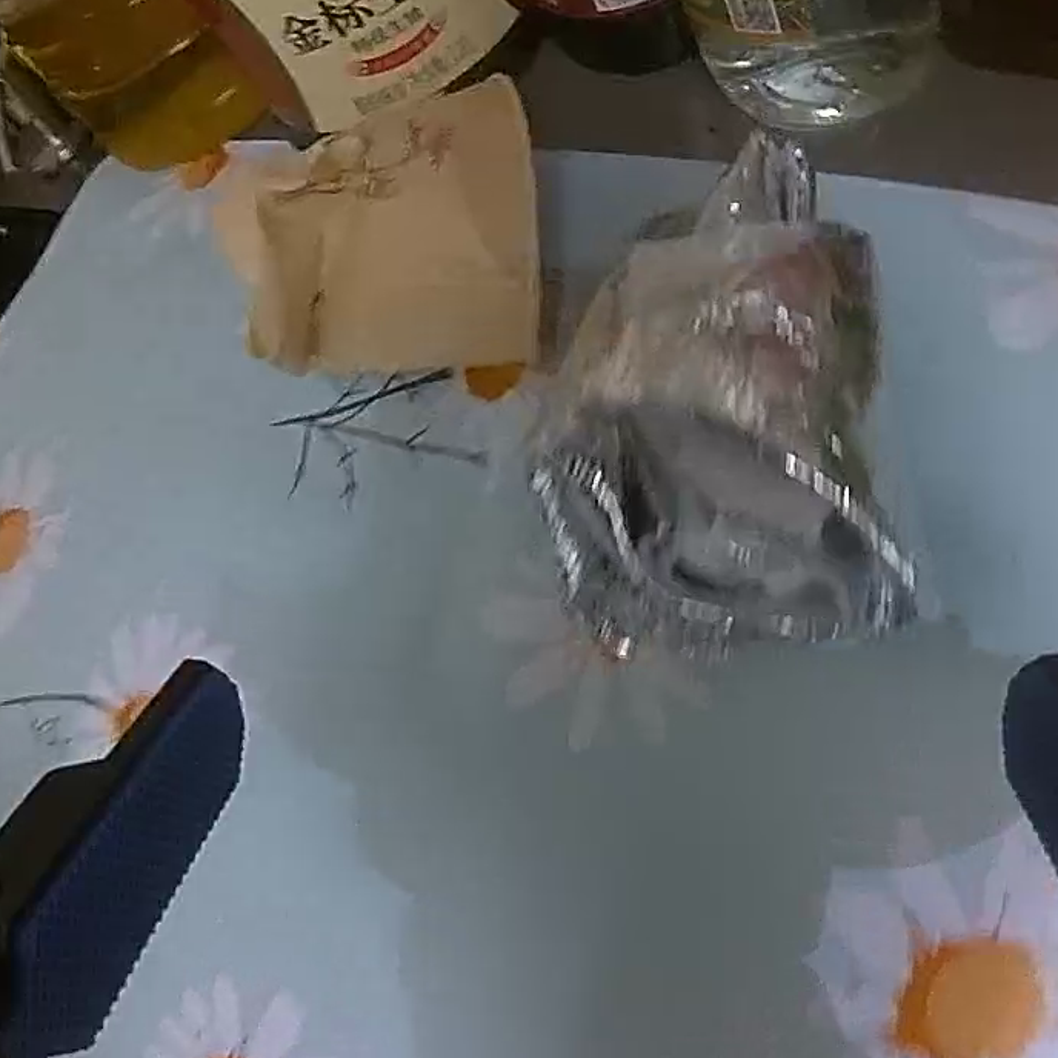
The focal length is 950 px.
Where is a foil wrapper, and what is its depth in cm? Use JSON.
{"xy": [698, 451], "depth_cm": 13.8}
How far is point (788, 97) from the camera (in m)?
0.223
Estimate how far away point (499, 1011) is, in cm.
15.6
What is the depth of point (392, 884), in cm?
17.5
